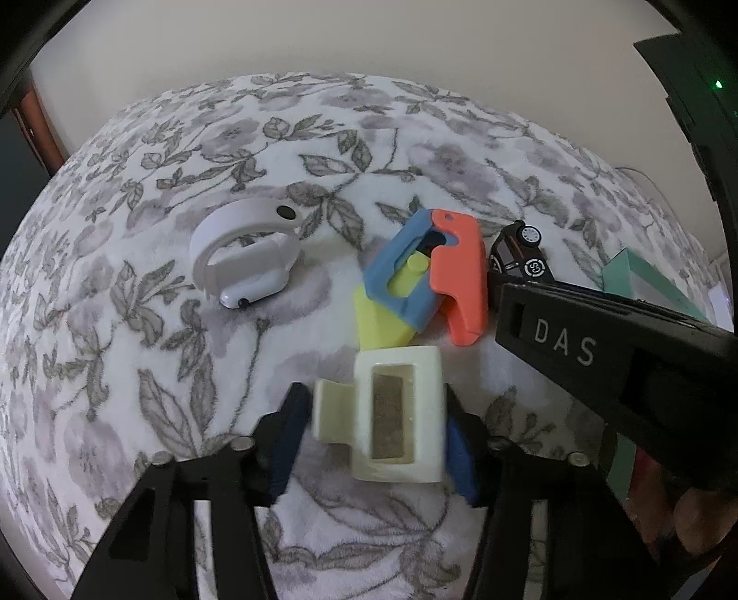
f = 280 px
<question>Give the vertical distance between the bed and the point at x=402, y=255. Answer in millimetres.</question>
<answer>16mm</answer>
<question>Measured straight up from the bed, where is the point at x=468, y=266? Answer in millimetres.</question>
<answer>20mm</answer>
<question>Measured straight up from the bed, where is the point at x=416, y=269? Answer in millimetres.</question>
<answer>16mm</answer>
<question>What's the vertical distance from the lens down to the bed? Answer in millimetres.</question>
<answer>129mm</answer>
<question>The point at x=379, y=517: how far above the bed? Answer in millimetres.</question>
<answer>0mm</answer>
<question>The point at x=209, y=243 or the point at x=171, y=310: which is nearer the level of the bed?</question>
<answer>the point at x=171, y=310</answer>
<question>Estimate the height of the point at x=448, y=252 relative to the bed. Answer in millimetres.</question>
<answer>19mm</answer>
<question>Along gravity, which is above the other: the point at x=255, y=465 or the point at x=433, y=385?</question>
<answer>the point at x=255, y=465</answer>
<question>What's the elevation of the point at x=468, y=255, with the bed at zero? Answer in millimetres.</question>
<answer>20mm</answer>
